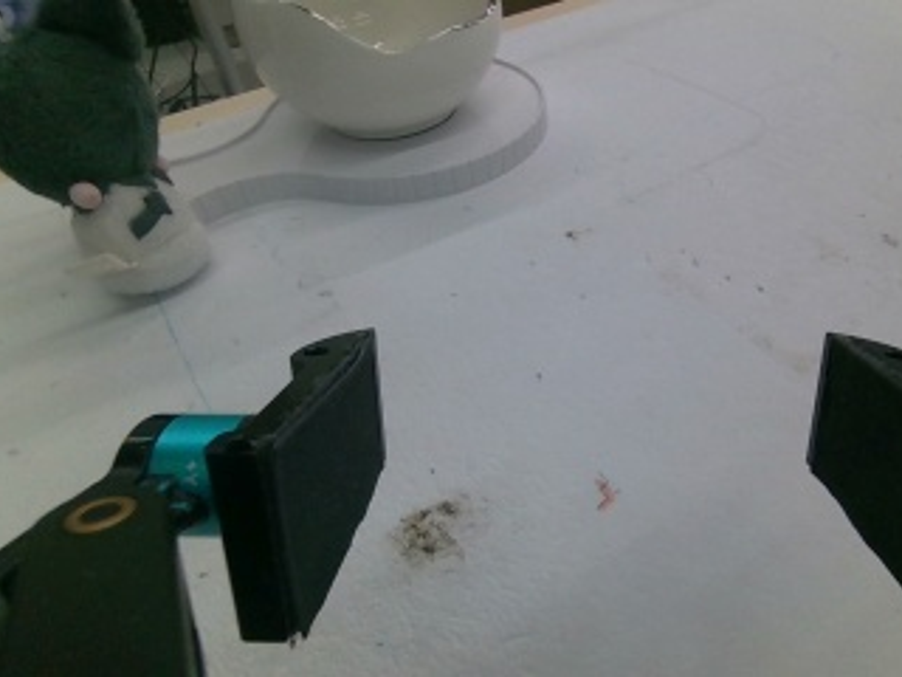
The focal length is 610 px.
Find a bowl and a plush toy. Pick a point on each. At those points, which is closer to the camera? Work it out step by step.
Bowl: at (373, 63), depth ≈ 28.1 cm
Plush toy: at (46, 94), depth ≈ 21.1 cm
Depths: 21.1 < 28.1
Answer: plush toy
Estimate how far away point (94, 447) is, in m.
0.206
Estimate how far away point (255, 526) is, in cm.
6.8
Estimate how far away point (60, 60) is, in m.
0.214
